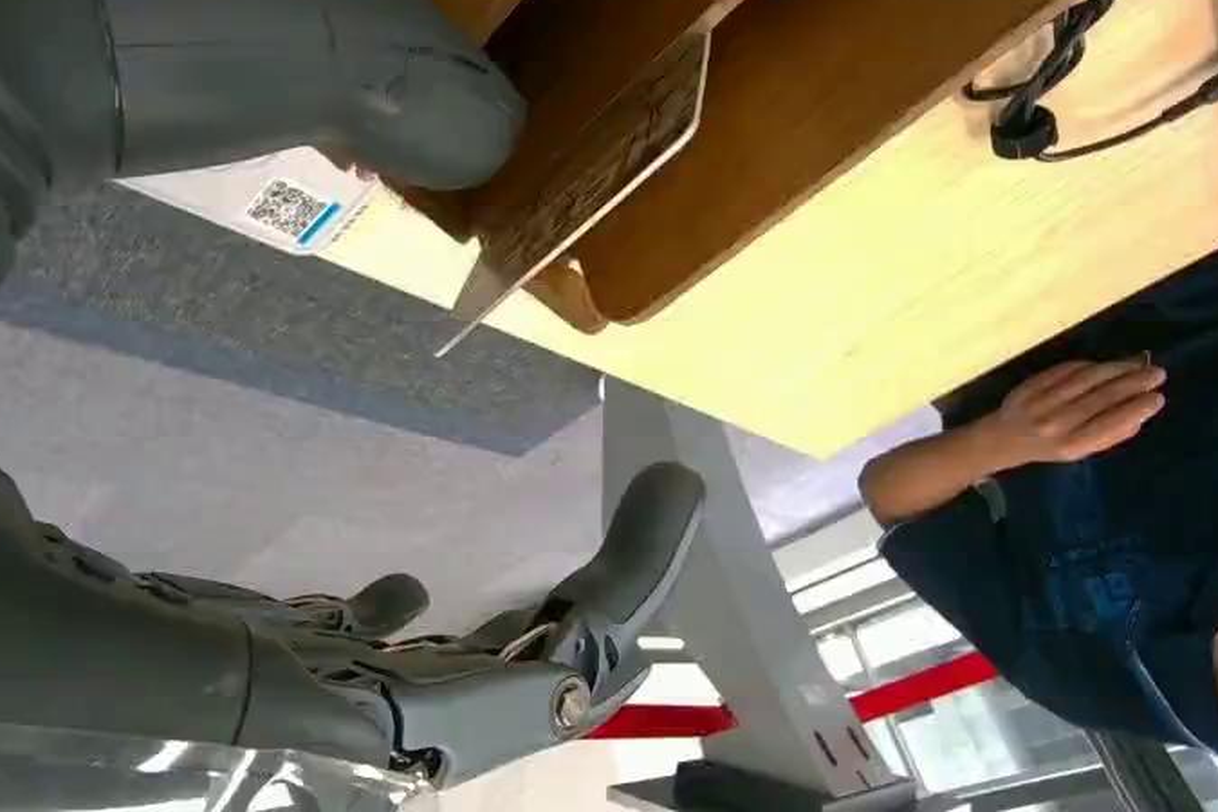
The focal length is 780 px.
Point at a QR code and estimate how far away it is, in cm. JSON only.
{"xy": [284, 208], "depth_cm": 25.7}
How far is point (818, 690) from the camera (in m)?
1.13
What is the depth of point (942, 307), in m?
0.46
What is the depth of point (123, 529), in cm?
208.5
